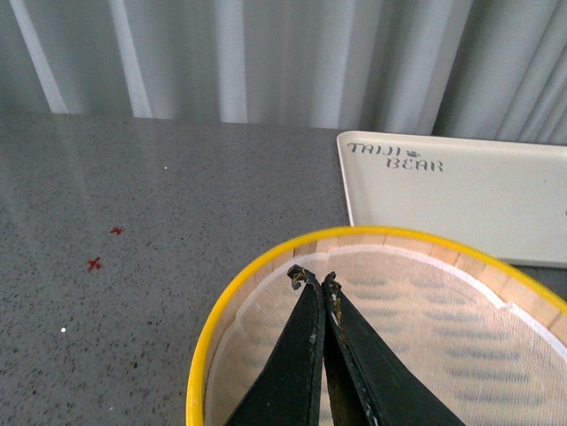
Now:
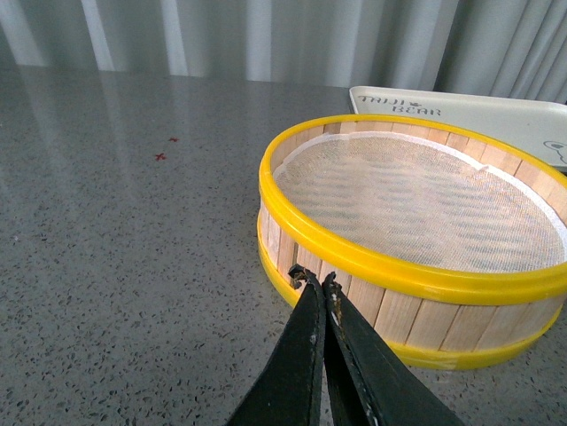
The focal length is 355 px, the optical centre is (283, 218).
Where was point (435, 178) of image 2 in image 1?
[441, 318]
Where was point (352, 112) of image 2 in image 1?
[338, 170]
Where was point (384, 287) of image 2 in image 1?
out of view
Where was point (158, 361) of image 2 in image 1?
out of view
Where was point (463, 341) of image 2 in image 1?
out of view
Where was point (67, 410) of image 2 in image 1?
out of view
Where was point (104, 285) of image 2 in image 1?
out of view
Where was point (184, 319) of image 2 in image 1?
out of view
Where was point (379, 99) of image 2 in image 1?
[371, 148]
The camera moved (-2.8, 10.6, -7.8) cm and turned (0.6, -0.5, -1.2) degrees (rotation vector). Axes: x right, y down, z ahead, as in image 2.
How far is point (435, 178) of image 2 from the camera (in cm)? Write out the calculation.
In image 1: (441, 318)
Lens distortion: small
Without the rotation = (441, 318) rotated by (-0.6, 0.5, 1.2) degrees = (443, 326)
Shift in y = 326 − 178 = 148 px
Pixels from centre = 326 − 218 = 108 px
Depth = (focal length × move down − pixels from centre × move ahead) / shift = (355 × 10.6 − 108 × (-7.8)) / 148 = (3763 − (-842.4)) / 148 = 4605.4 / 148 = 31.1 cm
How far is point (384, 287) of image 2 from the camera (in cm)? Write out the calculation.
In image 1: out of view, so can't triangulate
Depth by eye ≈ 16.8 cm
